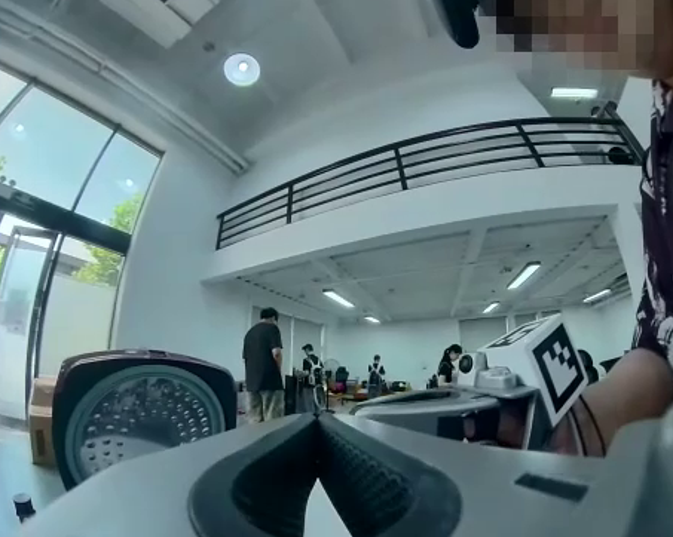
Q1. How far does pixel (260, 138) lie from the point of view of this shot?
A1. 406 cm

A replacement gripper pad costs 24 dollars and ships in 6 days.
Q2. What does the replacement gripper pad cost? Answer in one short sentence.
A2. The replacement gripper pad costs 24 dollars.

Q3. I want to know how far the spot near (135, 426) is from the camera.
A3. 18 cm

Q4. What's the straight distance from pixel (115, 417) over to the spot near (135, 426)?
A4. 3 cm

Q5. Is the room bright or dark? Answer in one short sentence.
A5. The room is bright, with daylight coming through the windows and lights on the ceiling.

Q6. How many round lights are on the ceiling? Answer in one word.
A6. One

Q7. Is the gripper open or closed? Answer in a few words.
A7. Closed, with the tips touching

